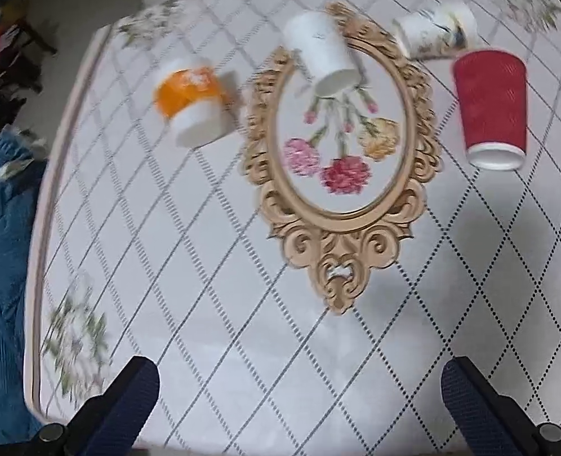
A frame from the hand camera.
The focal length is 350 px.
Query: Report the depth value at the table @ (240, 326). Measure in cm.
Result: About 33.6 centimeters from the camera.
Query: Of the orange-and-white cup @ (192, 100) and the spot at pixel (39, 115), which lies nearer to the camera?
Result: The orange-and-white cup @ (192, 100) is in front.
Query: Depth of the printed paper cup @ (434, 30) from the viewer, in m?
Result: About 0.322 meters from the camera.
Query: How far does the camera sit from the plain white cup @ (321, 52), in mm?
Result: Close to 339 millimeters.
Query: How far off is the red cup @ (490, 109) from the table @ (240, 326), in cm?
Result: My estimate is 33.4 centimeters.
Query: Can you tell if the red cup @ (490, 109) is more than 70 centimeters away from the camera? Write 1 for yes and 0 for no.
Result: 0
